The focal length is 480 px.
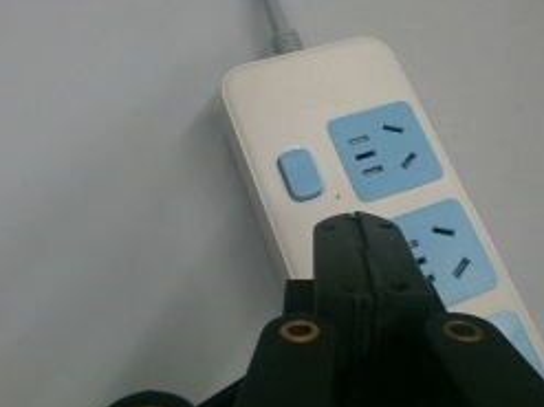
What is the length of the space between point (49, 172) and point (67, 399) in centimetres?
8.6

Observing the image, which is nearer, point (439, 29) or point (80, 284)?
point (80, 284)

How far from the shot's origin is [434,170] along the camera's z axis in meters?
0.169

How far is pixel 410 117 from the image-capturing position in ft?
0.580

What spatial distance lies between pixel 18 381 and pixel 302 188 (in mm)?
117

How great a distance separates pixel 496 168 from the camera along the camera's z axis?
0.669 feet

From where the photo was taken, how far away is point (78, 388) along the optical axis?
0.166 meters

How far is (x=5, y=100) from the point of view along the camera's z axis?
207 millimetres

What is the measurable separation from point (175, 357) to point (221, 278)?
3.2 centimetres

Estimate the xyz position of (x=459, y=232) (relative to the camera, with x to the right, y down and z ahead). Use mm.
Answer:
(65, 10, 160)

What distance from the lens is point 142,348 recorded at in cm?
17.1

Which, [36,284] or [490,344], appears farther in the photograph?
[36,284]

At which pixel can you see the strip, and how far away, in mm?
(360, 146), 172 mm

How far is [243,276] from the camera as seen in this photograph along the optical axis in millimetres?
182

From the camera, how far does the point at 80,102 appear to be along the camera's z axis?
20.8 cm

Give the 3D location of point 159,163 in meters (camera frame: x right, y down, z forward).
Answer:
(-0.045, -0.016, 0.198)

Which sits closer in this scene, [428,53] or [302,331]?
[302,331]

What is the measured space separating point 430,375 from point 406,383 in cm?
1.1
